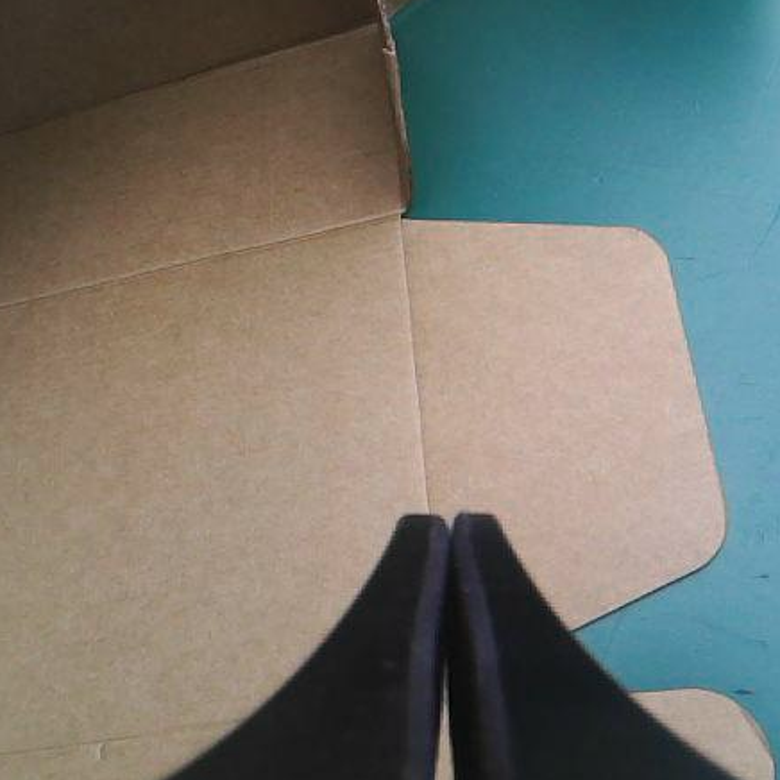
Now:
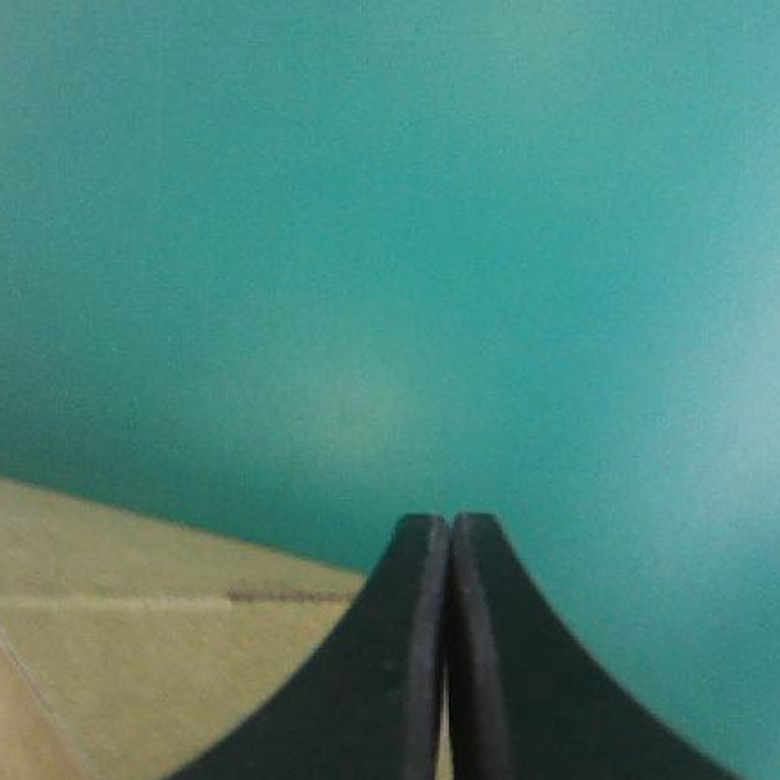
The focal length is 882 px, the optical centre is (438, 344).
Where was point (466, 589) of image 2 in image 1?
on the gripper
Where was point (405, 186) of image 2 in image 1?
out of view
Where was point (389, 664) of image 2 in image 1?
on the gripper
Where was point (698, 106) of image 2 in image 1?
out of view
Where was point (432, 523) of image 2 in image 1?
on the gripper
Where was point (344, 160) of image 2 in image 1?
out of view
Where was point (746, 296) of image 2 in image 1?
out of view
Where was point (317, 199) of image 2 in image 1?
out of view
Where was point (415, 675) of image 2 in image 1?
on the gripper
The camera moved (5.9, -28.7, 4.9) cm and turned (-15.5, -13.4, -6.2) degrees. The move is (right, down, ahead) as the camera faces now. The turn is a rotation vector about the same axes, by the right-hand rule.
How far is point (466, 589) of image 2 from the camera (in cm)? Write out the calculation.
Same point in image 1: it moves with the camera, so can't triangulate
Depth ≈ 9.7 cm
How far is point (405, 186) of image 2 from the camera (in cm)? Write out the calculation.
Same point in image 1: out of view, so can't triangulate
Depth ≈ 31.9 cm
